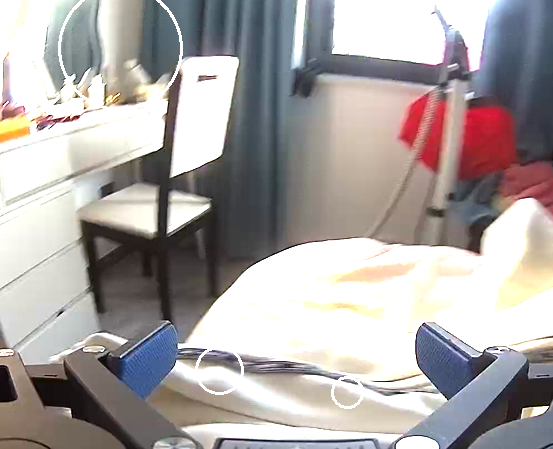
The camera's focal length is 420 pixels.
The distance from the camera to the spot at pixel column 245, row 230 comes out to one hundred ninety-seven centimetres.
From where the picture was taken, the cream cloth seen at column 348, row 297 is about fifty-four centimetres away.
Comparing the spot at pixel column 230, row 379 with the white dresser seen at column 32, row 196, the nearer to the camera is the spot at pixel column 230, row 379.
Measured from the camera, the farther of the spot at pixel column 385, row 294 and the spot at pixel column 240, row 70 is the spot at pixel column 240, row 70.
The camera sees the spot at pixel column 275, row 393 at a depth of thirty-five centimetres.
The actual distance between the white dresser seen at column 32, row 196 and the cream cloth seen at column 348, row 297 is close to eighty-six centimetres.
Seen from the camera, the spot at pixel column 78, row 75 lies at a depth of one hundred forty-seven centimetres.
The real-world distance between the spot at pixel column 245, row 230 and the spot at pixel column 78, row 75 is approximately one hundred four centimetres.
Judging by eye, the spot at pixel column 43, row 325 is one hundred three centimetres from the camera.
